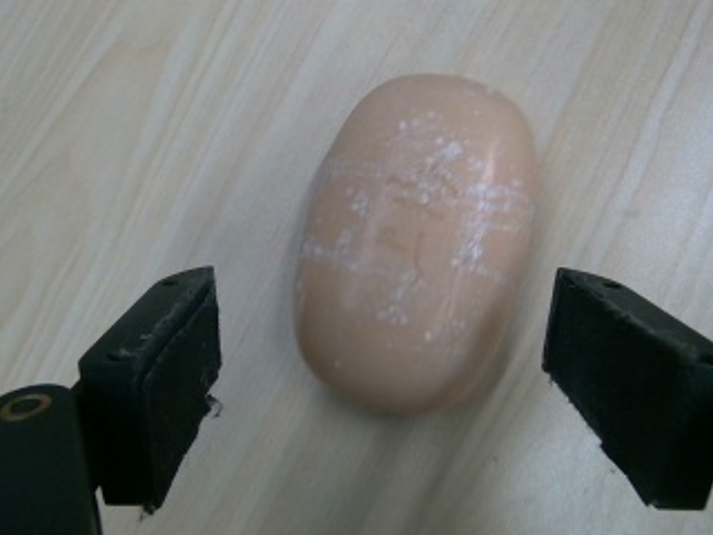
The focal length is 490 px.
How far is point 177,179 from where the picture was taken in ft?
0.527

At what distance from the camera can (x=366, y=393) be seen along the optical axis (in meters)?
0.121

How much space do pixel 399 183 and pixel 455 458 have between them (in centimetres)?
7.8

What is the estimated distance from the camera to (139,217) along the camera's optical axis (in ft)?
0.527

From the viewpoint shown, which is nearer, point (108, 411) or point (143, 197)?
point (108, 411)

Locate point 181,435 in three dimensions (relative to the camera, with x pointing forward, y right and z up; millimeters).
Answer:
(79, -29, -28)

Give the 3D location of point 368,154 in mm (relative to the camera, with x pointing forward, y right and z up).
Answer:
(126, 3, 29)

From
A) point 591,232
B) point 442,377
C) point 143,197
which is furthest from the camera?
point 143,197

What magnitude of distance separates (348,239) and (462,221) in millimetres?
28

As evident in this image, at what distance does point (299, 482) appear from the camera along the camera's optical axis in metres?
0.142

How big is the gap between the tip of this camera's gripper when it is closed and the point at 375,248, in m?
0.014

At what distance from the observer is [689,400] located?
67mm

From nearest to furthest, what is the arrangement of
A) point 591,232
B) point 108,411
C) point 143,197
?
point 108,411 → point 591,232 → point 143,197

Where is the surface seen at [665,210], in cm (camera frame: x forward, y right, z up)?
(13.9, 8.7, 1.6)

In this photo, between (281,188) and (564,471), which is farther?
(281,188)

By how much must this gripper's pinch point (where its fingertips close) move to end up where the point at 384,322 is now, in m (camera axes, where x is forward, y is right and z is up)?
(0.004, 0.001, -0.006)

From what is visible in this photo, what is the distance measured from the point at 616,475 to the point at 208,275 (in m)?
0.119

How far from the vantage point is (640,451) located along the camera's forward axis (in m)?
0.075

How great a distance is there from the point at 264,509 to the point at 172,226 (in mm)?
93

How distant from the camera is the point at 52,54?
17.4 centimetres

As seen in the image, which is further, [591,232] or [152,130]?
[152,130]

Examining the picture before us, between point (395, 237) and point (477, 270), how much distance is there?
21 millimetres

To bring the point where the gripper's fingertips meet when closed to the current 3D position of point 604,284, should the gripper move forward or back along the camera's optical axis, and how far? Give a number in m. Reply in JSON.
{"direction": "back", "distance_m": 0.024}

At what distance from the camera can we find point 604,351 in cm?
8.3

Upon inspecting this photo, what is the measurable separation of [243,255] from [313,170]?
35mm

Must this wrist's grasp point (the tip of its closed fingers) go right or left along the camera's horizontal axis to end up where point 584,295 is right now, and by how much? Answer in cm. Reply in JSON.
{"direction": "right", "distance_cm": 3.5}

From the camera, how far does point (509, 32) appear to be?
0.152 metres
